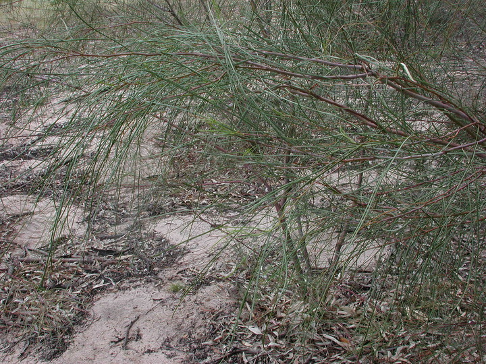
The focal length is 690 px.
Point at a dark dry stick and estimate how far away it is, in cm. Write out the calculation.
Pixel: (128, 332)
Opposite edges: (122, 348), (138, 315)
Span in pixels = √((138 - 122)² + (348 - 315)²) = 37 px
Actual span ≈ 13.0 cm
Depth = focal length × actual span / span in pixels = 690 × 13.0 / 37 = 242.4 cm
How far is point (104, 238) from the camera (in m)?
3.039
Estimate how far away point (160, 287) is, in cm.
267.5
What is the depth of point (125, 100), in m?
1.613
